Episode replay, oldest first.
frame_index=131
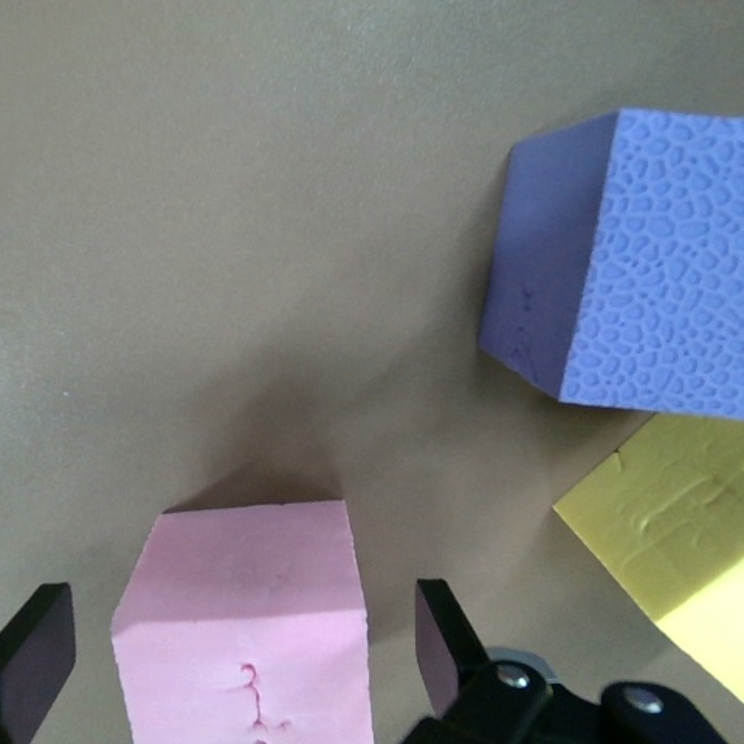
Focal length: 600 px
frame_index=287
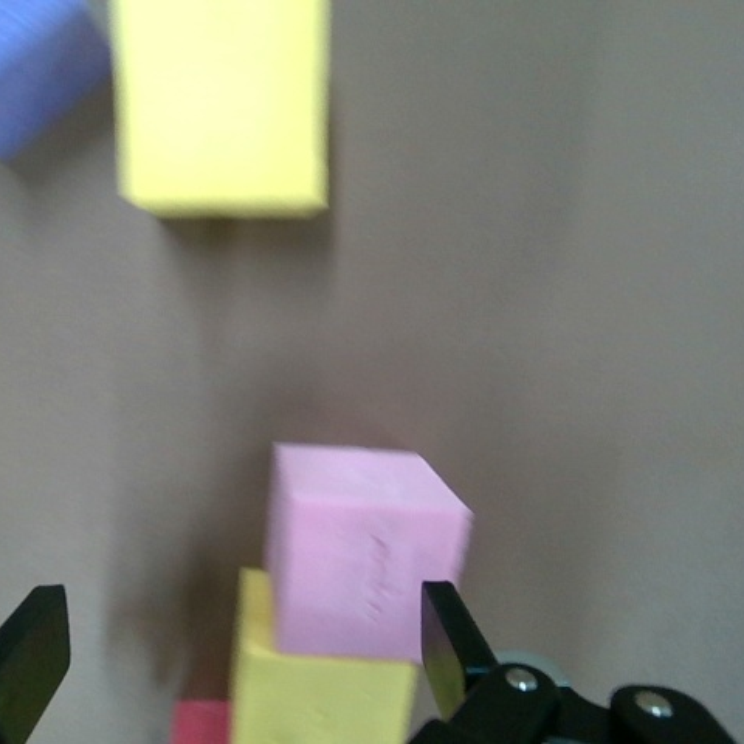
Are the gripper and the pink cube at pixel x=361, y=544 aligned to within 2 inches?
yes
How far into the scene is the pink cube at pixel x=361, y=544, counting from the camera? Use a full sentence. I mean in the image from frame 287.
The distance between the camera and the pink cube at pixel x=361, y=544 comes out to 7 inches.
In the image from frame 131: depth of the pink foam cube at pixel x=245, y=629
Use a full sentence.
The pink foam cube at pixel x=245, y=629 appears at a camera distance of 6 inches.
